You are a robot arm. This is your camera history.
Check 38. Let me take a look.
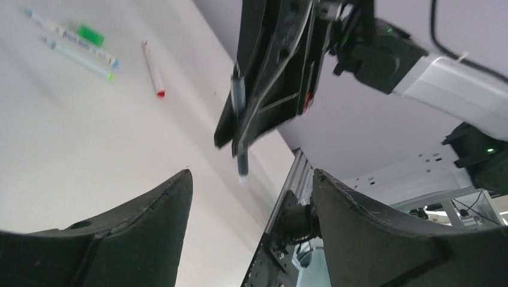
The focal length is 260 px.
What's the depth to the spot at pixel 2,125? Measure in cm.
about 24.8 cm
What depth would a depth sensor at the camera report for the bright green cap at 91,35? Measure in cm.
about 36.1 cm
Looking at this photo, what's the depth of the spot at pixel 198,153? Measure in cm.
about 45.0 cm
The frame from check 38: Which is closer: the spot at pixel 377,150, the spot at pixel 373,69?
the spot at pixel 373,69
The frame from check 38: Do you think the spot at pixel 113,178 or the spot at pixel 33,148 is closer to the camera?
the spot at pixel 33,148
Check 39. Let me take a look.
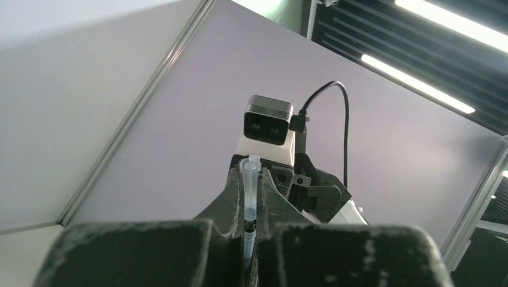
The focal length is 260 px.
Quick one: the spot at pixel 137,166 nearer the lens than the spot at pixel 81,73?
no
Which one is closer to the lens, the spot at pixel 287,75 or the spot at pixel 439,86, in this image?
the spot at pixel 287,75
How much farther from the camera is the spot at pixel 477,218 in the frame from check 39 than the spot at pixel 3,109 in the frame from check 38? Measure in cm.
47.2 cm
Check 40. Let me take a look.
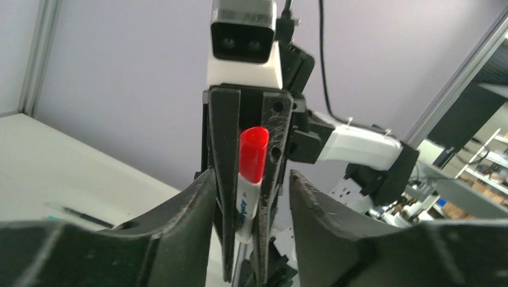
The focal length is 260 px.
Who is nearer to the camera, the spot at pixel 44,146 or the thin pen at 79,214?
the thin pen at 79,214
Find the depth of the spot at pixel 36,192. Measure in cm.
about 52.1 cm
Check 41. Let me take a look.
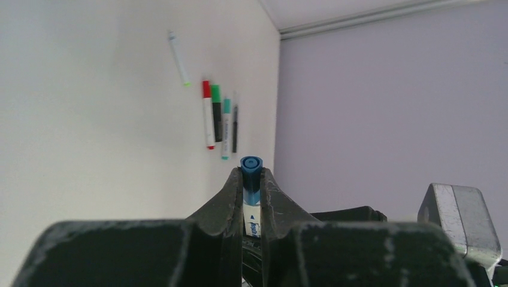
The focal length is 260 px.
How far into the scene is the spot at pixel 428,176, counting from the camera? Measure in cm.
about 62.9 cm
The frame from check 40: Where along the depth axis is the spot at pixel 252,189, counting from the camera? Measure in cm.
about 14.0 cm
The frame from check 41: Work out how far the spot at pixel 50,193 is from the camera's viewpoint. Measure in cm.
about 24.4 cm
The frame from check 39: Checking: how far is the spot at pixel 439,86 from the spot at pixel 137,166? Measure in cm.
about 300.0 cm
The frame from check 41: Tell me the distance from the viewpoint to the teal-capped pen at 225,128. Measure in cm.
about 50.9 cm
